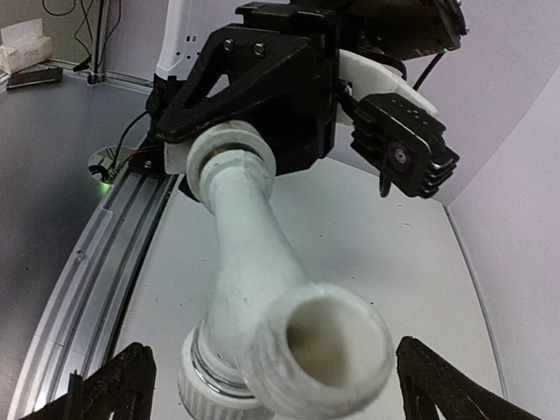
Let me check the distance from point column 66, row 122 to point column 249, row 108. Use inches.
Approximately 21.8 inches.
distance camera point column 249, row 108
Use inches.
Approximately 5.1 inches.
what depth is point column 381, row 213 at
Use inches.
Approximately 25.9 inches.
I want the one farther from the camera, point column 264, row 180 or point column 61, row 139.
Point column 61, row 139.
